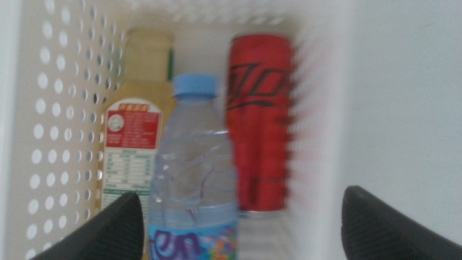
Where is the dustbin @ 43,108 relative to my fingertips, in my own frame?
left 11.9cm; up 1.2cm; forward 9.3cm

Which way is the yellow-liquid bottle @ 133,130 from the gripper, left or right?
left

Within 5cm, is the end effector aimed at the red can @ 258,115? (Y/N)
Y

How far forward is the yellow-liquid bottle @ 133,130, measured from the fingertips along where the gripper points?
around 14.2cm

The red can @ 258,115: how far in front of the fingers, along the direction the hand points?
around 14.0cm

